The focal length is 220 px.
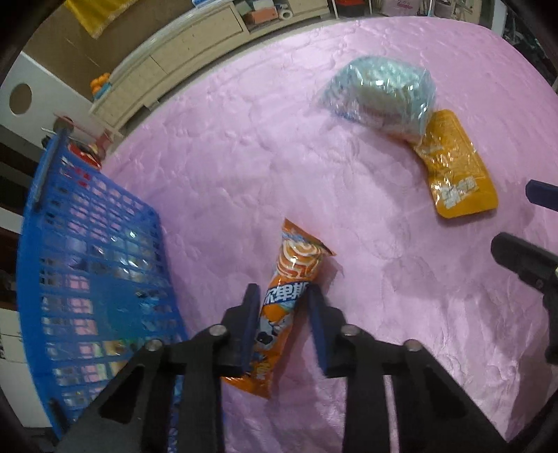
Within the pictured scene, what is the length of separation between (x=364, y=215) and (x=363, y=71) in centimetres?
11.0

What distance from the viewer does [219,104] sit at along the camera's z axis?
7.80 inches

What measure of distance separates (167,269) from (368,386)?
0.171 m

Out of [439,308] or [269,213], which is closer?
[439,308]

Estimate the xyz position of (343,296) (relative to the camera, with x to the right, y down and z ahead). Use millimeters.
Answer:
(38, 38, 123)

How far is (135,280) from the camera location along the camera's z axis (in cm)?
11.9

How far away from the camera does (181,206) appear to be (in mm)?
177

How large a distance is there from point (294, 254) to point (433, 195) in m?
0.101

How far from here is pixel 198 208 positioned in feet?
0.559

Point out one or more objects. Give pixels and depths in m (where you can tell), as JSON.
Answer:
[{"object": "blue basket", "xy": [87, 265]}, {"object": "long orange snack pack", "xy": [289, 279], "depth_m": 0.106}]

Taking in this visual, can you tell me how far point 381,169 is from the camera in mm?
133

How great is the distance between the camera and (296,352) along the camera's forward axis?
0.122m

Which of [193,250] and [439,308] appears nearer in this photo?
[439,308]

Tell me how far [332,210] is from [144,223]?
153mm

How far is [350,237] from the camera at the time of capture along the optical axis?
13.0 cm

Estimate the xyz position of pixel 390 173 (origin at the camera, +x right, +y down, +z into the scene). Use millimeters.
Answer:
(75, -42, 130)

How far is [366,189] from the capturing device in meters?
0.133

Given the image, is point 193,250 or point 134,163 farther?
point 134,163
